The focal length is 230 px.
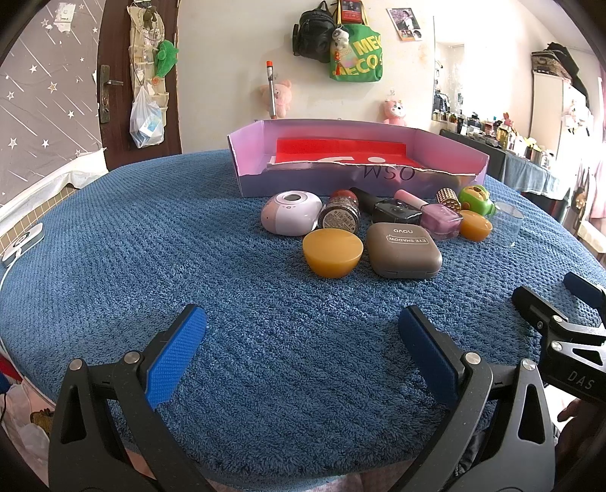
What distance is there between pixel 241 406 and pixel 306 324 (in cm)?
5.2

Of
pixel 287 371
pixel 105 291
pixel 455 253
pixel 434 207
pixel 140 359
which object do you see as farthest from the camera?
pixel 434 207

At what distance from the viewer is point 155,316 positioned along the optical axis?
0.108 metres

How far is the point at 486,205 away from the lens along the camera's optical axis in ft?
0.633

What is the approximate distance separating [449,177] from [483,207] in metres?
0.055

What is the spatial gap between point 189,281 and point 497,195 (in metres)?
0.450

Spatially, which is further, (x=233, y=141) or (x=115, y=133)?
(x=115, y=133)

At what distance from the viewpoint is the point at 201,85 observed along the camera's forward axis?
1.152m

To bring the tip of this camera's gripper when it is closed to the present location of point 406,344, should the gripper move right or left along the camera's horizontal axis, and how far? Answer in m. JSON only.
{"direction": "right", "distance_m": 0.049}

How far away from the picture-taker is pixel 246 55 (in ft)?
3.508

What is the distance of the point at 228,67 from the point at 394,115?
3.584ft

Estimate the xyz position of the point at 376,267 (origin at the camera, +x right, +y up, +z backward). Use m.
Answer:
(0.046, -0.016, -0.136)

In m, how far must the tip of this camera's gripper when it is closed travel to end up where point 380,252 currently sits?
0.056

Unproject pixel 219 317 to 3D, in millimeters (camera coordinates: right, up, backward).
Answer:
(-43, -40, -113)

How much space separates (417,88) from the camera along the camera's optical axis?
120.7 centimetres

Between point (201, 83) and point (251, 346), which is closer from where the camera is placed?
point (251, 346)

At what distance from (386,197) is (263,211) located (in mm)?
144

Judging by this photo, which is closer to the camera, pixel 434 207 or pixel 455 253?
pixel 455 253

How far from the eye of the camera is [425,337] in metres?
0.077

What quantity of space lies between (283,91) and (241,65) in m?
0.346

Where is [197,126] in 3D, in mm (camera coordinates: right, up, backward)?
(-687, 766, -1305)

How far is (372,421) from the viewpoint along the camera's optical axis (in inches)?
2.64

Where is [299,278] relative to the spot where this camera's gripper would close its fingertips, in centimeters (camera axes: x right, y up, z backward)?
(0.0, 1.3, -0.9)

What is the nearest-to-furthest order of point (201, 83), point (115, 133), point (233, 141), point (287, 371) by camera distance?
point (287, 371), point (233, 141), point (115, 133), point (201, 83)

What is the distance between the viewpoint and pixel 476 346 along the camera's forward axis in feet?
0.290

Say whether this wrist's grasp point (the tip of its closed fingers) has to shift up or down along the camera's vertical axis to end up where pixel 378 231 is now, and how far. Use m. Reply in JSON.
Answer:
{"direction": "up", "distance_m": 0.042}

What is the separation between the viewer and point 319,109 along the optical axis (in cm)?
129.9
